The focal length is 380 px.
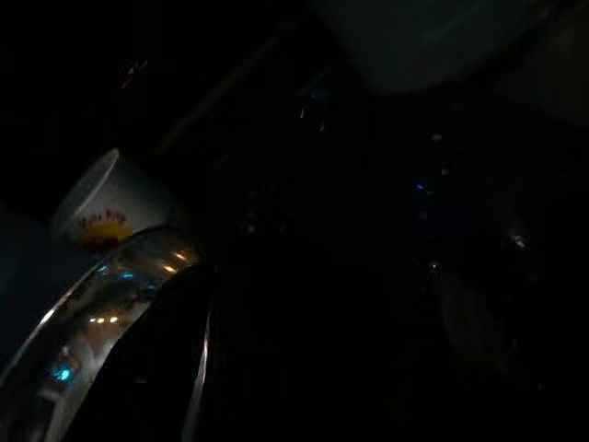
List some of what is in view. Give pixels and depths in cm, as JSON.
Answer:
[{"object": "white printed cup", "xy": [104, 197], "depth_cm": 29.5}]

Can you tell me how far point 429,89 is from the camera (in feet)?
0.812

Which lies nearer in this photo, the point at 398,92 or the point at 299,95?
the point at 398,92

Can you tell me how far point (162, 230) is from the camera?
159 millimetres

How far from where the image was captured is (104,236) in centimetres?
30.4

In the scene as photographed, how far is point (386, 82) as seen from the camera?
0.846ft

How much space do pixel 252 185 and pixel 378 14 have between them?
0.166 m

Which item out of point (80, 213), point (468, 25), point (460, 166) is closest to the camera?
point (460, 166)

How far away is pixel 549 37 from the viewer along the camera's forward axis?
0.230 meters

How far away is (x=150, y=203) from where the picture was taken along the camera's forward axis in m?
0.318

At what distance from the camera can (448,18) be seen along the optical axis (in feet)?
0.694

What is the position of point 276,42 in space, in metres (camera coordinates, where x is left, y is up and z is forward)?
(0.017, 0.163, 0.340)

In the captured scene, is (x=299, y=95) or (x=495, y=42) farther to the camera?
(x=299, y=95)

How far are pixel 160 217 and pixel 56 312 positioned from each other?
0.173 meters

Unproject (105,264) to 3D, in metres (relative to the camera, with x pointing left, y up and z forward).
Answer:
(0.083, -0.019, 0.162)

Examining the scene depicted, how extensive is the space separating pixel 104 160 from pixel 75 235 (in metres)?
0.072

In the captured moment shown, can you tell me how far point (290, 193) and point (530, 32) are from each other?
0.621 ft

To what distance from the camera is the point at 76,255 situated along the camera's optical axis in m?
0.301
